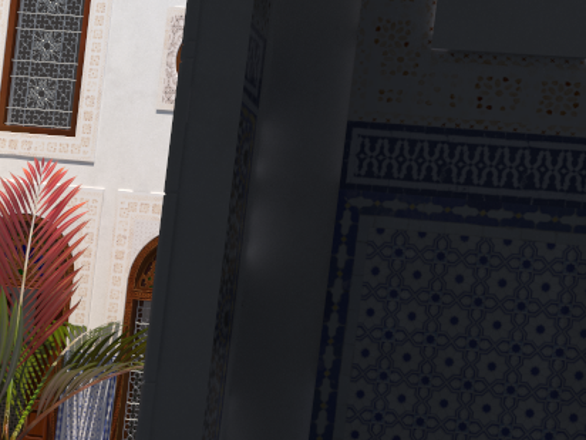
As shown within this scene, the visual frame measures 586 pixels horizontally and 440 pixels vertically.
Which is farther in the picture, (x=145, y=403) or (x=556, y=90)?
(x=556, y=90)

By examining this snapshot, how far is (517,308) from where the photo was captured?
67.6 inches

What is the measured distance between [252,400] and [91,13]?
5814 mm

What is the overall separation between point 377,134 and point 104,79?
560cm

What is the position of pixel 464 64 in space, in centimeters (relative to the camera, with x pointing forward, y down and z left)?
(182, -21, -24)

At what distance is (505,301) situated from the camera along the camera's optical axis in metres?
1.73

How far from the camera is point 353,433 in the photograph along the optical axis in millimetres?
1745

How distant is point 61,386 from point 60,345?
2.61 feet

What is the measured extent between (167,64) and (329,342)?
5.54 meters

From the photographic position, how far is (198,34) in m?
1.62

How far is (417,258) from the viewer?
1.77 meters

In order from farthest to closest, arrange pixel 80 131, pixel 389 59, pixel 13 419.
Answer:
pixel 13 419 > pixel 80 131 > pixel 389 59

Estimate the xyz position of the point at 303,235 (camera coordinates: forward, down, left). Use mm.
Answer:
(1845, 23, -16)

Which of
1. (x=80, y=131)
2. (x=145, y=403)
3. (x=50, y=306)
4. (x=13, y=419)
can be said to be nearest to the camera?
(x=145, y=403)

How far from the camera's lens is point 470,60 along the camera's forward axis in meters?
1.82

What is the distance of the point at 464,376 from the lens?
1717mm

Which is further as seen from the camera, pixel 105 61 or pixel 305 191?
pixel 105 61

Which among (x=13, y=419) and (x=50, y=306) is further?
(x=13, y=419)

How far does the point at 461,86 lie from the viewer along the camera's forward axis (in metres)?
1.81

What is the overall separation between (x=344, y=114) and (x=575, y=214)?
0.36 metres

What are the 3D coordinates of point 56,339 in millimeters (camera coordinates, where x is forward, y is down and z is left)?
(7093, 661, 1302)

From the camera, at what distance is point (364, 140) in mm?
1835

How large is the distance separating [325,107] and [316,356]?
35 cm
